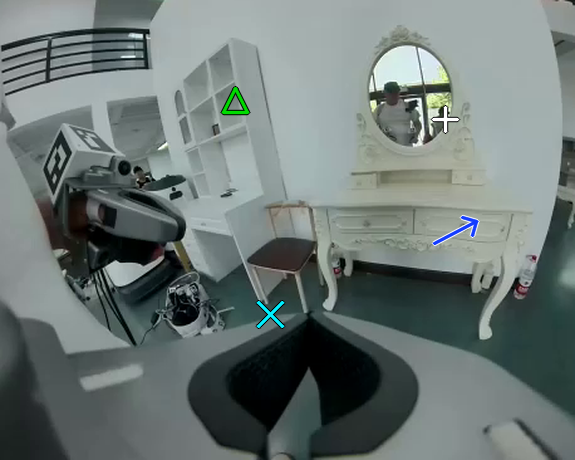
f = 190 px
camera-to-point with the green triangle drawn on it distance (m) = 1.35
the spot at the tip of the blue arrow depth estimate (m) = 0.51
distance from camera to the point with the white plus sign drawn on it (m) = 0.71
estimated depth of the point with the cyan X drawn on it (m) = 1.28
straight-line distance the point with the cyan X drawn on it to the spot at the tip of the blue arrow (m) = 1.29
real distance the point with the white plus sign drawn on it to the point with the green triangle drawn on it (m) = 1.49
